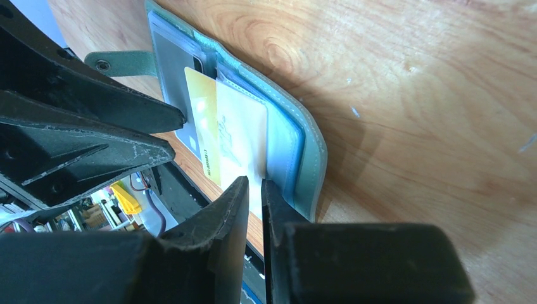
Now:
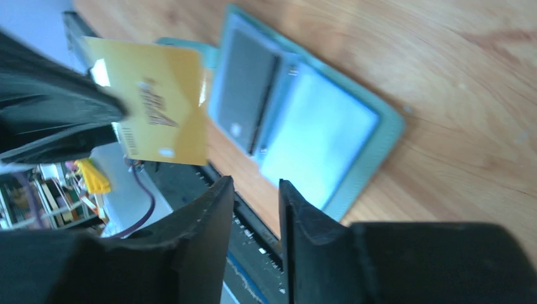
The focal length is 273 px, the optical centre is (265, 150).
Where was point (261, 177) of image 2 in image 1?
hidden
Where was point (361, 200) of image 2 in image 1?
hidden
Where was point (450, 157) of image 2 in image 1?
[426, 176]
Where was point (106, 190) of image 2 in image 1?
[137, 211]
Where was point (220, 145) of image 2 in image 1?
[196, 167]
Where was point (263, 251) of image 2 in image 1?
[262, 276]
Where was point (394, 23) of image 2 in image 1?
out of view
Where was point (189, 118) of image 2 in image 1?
moved
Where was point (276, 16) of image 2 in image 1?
[192, 14]
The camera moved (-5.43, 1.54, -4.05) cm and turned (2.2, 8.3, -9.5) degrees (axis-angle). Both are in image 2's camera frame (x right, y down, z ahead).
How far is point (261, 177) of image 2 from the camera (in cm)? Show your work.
Same point in image 1: hidden, so can't triangulate
Depth ≈ 24.2 cm
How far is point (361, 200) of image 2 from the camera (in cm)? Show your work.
Same point in image 1: hidden, so can't triangulate
Depth ≈ 17.4 cm
